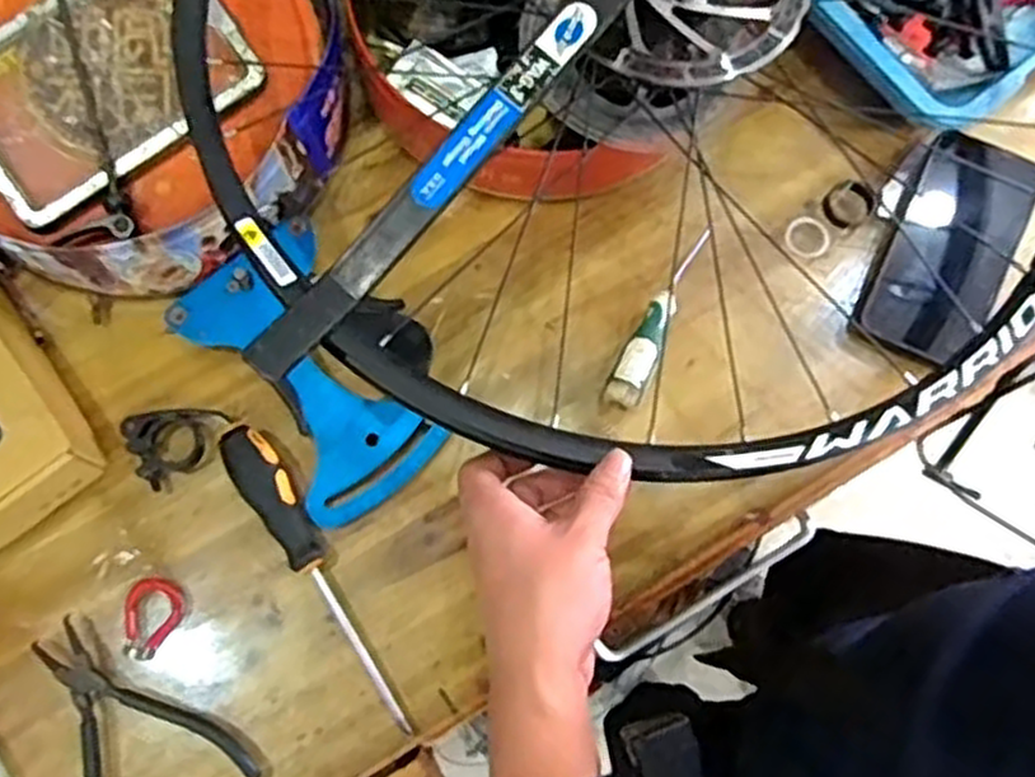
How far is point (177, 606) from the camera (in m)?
0.578
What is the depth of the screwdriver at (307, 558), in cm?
57.6
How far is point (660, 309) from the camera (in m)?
0.603
